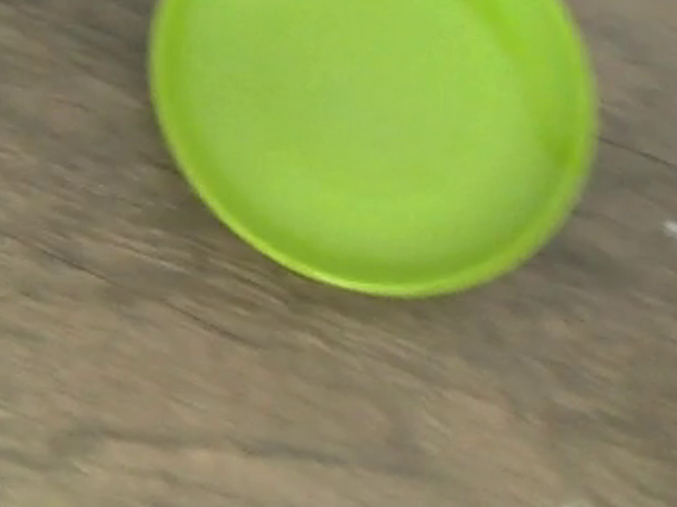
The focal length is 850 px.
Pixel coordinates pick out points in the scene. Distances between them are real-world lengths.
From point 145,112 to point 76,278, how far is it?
5.9 cm

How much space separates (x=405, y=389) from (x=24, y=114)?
0.491 feet

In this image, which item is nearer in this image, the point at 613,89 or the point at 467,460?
the point at 467,460

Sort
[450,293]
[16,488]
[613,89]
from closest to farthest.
[16,488], [450,293], [613,89]

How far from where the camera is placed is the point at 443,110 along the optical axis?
293 mm

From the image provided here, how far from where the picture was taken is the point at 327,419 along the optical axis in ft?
0.862

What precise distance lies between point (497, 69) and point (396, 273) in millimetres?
89

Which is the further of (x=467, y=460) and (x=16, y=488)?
(x=467, y=460)

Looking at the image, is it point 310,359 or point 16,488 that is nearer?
point 16,488

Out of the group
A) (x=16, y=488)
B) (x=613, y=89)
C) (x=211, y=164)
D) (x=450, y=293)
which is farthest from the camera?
(x=613, y=89)

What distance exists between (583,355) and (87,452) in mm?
162

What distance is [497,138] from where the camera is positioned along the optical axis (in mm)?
294

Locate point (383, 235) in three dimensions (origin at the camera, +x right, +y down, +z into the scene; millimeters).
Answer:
(14, -6, 276)

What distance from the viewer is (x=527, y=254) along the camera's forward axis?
0.293 meters

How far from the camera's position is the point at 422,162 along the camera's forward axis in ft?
0.940

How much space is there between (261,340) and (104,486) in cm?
6.2

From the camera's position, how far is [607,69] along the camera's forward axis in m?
0.322

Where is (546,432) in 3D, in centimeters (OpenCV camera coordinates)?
(6.7, 5.7, 27.9)

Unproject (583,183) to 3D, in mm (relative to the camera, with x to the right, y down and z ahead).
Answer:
(88, -25, 306)

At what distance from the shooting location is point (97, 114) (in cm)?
26.9

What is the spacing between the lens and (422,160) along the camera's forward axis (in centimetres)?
28.7

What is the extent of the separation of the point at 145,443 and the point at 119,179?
3.22 inches

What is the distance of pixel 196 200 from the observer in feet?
0.885
